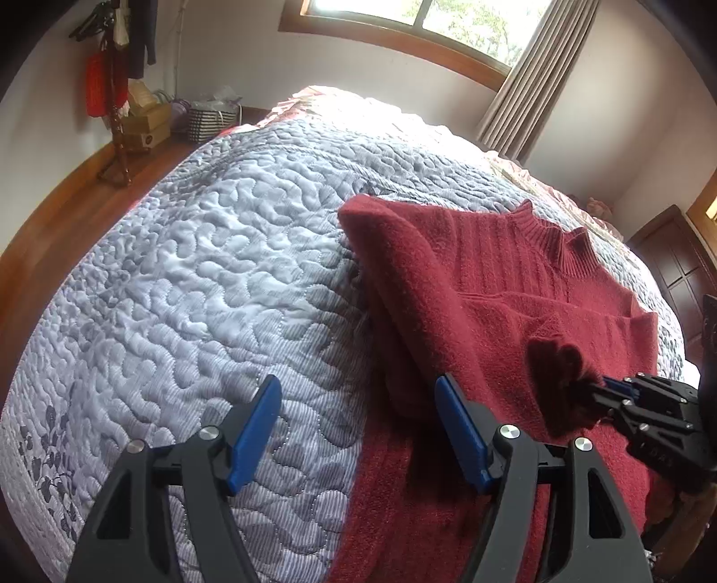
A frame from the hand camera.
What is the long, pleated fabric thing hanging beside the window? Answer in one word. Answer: Curtain
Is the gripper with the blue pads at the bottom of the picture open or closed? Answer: The gripper is open.
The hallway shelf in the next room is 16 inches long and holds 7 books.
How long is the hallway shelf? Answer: 16 inches
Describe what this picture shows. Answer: Robot grippers are at work in a bedroom, with one holding part of a red garment laid out on a quilted cover, near a window with a curtain.
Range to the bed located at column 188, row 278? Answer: 7.1 in
